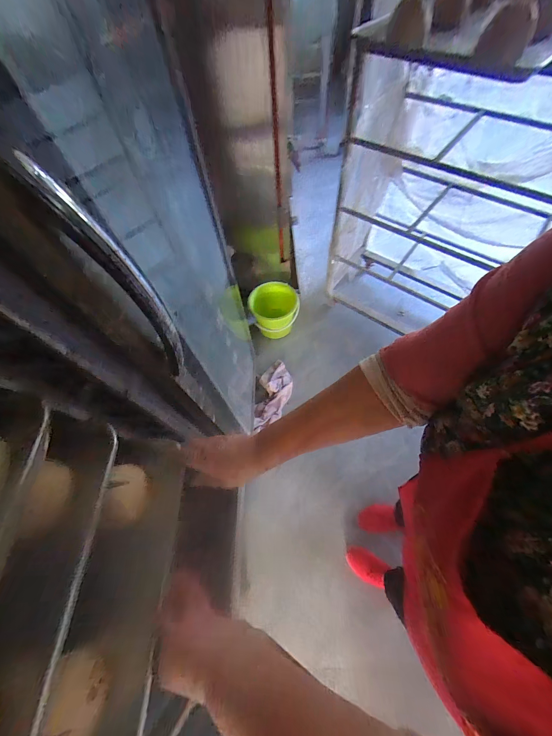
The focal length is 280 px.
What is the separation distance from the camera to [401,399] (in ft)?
1.14

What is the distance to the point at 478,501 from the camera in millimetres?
197

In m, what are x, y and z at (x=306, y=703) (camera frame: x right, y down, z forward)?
(0.026, 0.287, 0.237)

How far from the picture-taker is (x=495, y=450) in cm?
21.0

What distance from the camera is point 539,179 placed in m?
0.92

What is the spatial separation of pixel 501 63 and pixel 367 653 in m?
1.53

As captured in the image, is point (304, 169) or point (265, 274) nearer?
point (265, 274)

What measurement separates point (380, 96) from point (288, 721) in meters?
1.40

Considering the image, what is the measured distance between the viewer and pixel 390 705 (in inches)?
31.65

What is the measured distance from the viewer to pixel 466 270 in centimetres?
136.1

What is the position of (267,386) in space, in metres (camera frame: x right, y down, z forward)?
(-0.040, 0.086, 1.318)

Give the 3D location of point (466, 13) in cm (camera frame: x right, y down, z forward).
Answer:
(42.1, -78.2, 61.0)

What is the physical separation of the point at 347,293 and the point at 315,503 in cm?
106.0

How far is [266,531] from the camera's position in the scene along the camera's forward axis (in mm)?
1043

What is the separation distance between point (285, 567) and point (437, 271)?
1487 millimetres

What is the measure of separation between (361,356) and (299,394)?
15.88 inches

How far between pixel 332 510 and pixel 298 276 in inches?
50.01

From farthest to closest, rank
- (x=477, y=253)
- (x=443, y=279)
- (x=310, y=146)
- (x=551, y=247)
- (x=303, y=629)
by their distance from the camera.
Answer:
(x=310, y=146) → (x=443, y=279) → (x=477, y=253) → (x=303, y=629) → (x=551, y=247)

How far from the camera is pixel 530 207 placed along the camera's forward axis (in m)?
1.00

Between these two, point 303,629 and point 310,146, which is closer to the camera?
point 303,629

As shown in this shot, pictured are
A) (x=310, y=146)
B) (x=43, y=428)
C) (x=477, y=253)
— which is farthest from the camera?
(x=310, y=146)

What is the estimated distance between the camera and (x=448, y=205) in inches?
44.45

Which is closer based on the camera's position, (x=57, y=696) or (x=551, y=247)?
(x=551, y=247)
